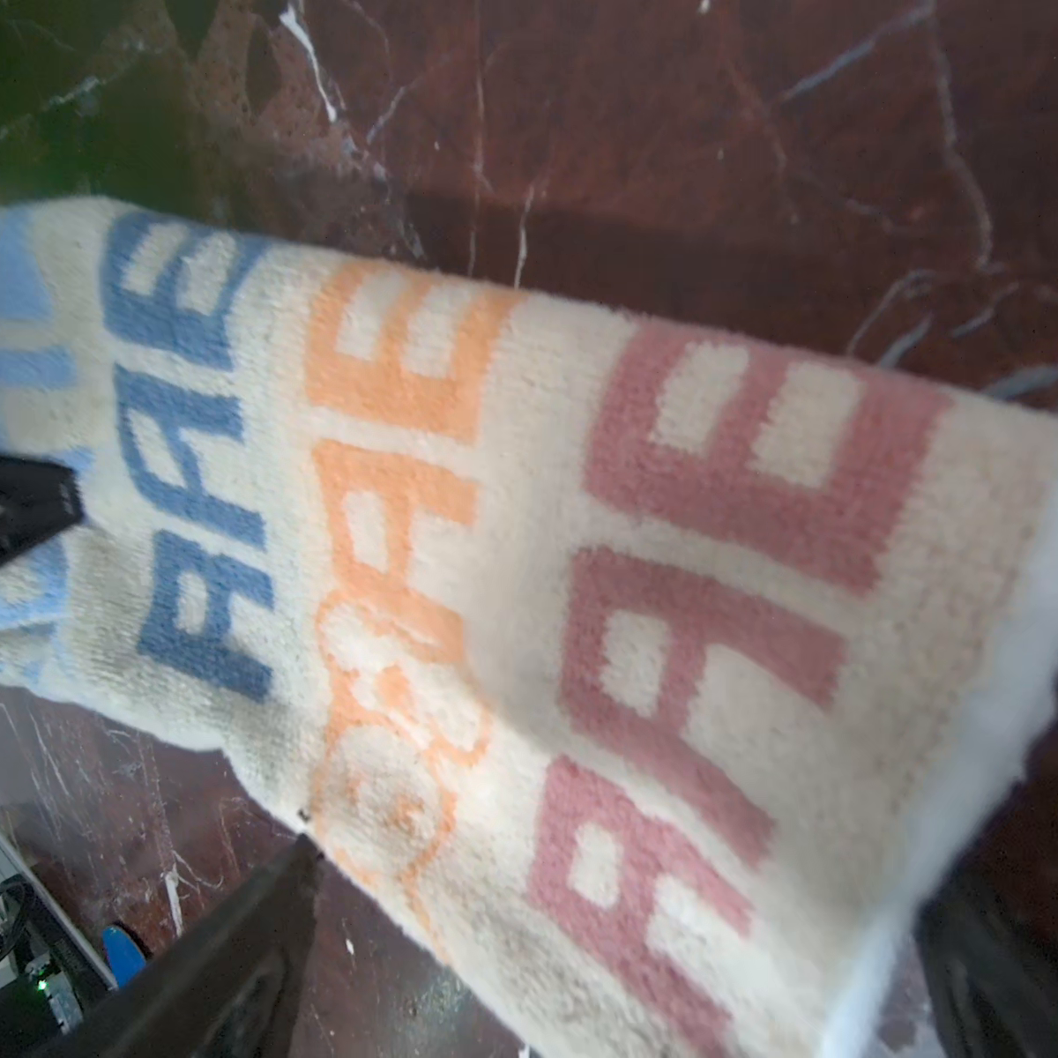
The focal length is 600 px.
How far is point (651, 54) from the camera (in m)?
0.095
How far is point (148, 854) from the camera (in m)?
0.284
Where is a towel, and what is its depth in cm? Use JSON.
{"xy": [606, 607], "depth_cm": 9.4}
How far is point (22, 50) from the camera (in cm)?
19.7
